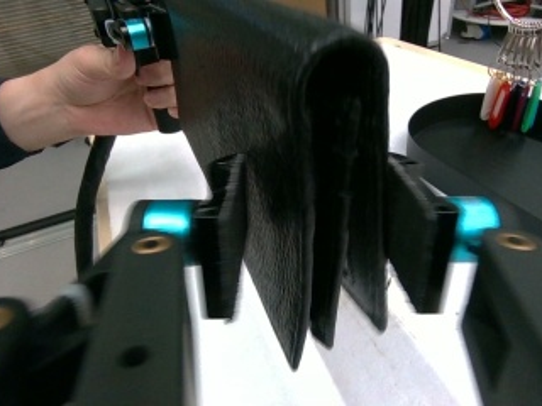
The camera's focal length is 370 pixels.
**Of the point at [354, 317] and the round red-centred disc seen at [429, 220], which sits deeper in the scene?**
round red-centred disc not found

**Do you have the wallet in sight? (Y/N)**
Y

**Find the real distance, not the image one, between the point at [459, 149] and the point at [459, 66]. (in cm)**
around 24.6 centimetres

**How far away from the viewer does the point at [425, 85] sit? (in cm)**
around 50.1 centimetres

